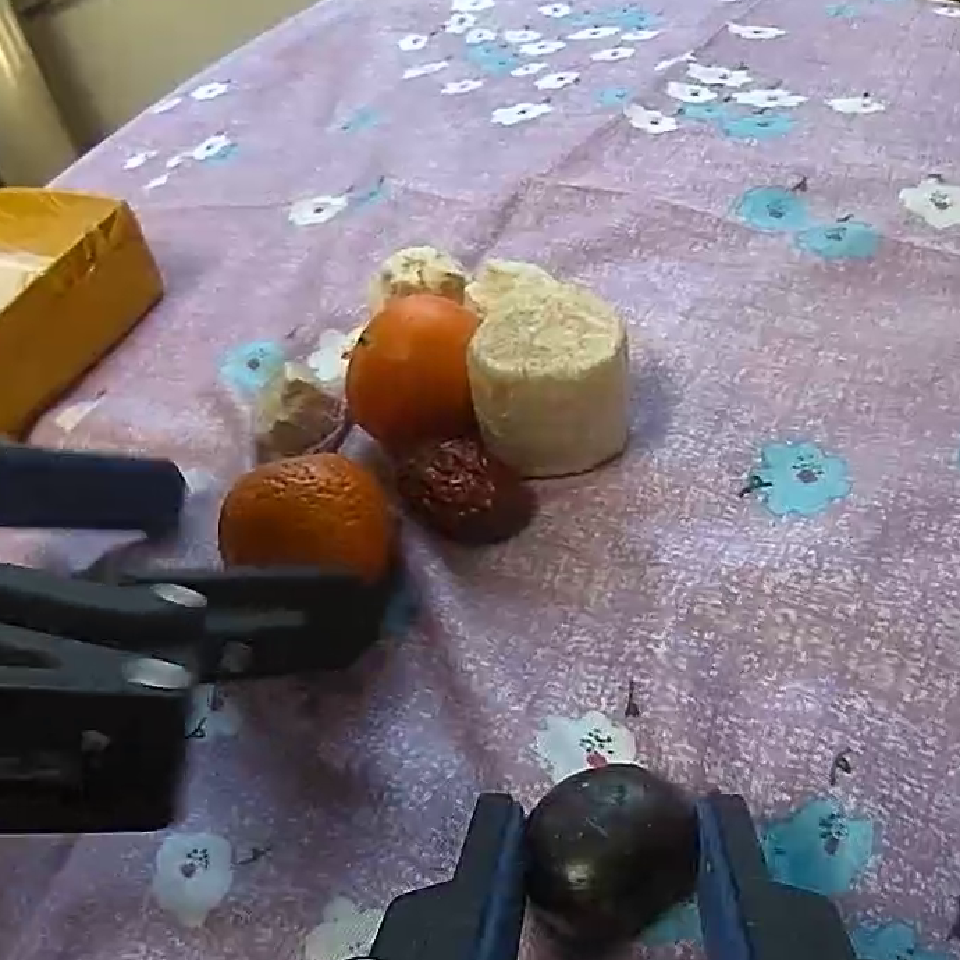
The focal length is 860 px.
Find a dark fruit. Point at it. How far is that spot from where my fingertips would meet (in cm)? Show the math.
Where the fingertips would meet: at (608, 834), depth ~ 12.9 cm
Dark fruit: at (611, 841), depth ~ 11.4 cm
Forward = object depth - fingertip depth = 11.4 - 12.9 = -1.5 cm
Right of the fingertips ~ 0.0 cm
Down from the fingertips ~ -0.3 cm
Distance = sqrt(forward**2 + right**2 + down**2) = sqrt((-1.5)**2 + 0.0**2 + (-0.3)**2) = 1.5 cm
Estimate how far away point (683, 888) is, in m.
0.118
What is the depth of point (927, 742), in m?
0.132
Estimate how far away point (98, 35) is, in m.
1.371
